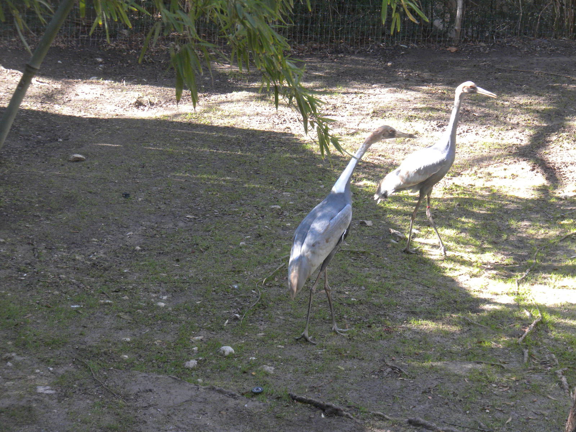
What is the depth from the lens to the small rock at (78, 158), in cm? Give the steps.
Edges: (68, 158), (85, 157)
Real span parallel to the image plane ≈ 13.1 cm
Span in pixels = √((85 − 68)² + (158 − 157)²) = 17 px
Focal length ≈ 1660 px
Distance = focal length × real span ÷ span in pixels = 1660 × 13.1 ÷ 17 = 1279.2 cm
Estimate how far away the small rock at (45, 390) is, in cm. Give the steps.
Edges: (36, 389), (55, 390)
Real span parallel to the image plane ≈ 9.7 cm
Span in pixels = √((55 − 36)² + (390 − 389)²) = 19 px
Distance = focal length × real span ÷ span in pixels = 1660 × 9.7 ÷ 19 = 847.5 cm
